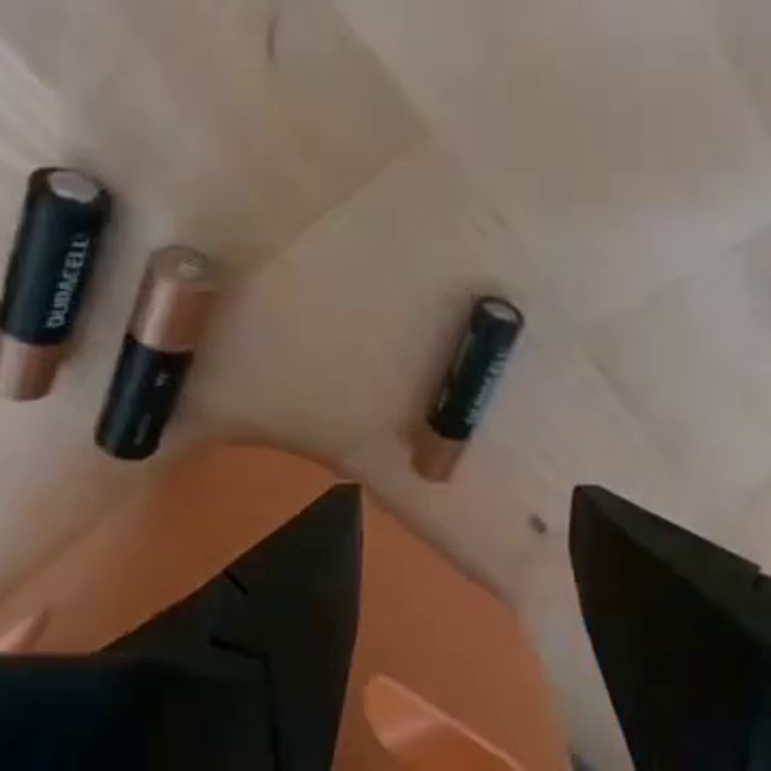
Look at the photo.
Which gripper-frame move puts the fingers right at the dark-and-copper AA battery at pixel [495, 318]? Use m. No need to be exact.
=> right by 0.01, up by 0.02 and forward by 0.04
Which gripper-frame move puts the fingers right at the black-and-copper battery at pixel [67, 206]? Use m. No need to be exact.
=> left by 0.07, up by 0.04 and forward by 0.03
